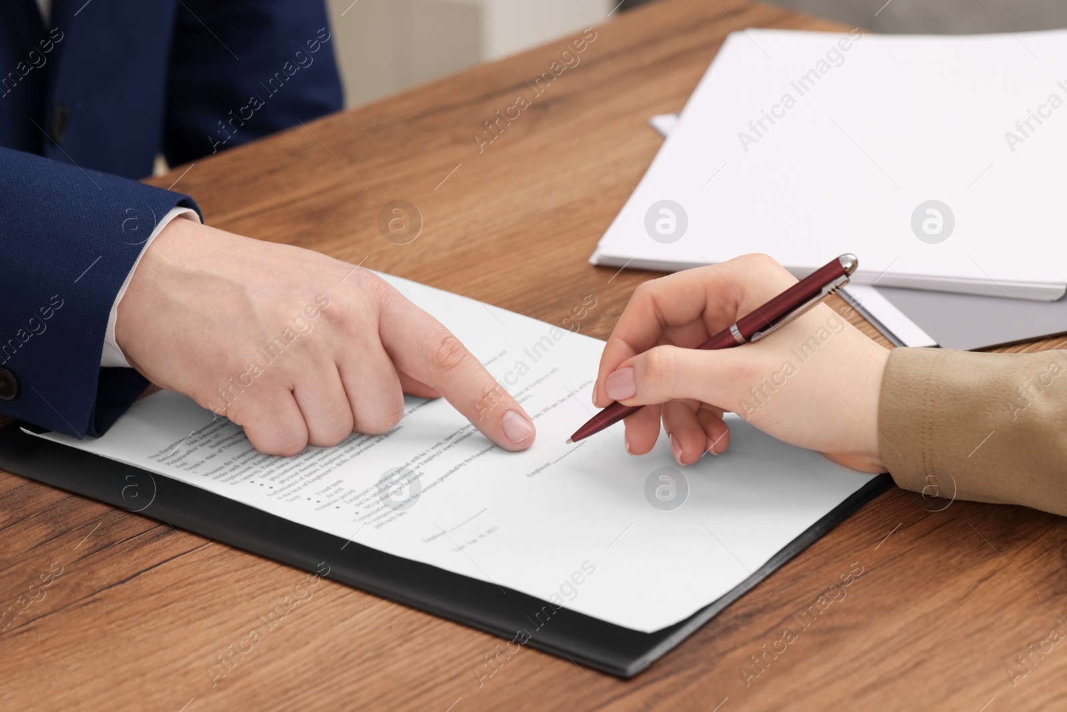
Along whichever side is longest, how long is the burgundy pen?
13.4 cm.
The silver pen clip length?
4.5 cm.
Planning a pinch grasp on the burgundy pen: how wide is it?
1.1 cm.
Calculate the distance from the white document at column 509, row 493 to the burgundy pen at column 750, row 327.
11.7 cm.
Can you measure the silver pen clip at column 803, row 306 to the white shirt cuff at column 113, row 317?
29.2 cm.
